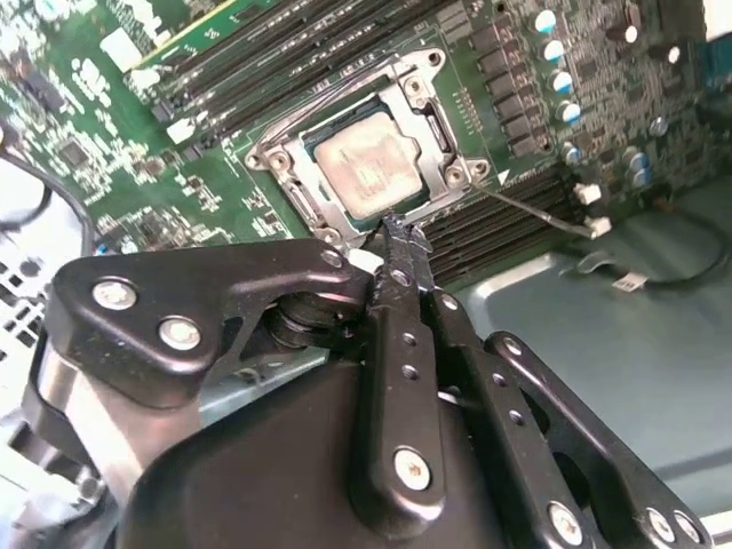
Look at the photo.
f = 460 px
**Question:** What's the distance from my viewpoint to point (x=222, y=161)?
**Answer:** Around 218 millimetres.

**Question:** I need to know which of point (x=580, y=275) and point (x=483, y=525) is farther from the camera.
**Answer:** Point (x=580, y=275).

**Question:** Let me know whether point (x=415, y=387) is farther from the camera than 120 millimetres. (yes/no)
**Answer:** No.

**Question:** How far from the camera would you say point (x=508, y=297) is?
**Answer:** Around 245 millimetres.

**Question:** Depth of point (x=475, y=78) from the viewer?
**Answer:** Around 199 millimetres.

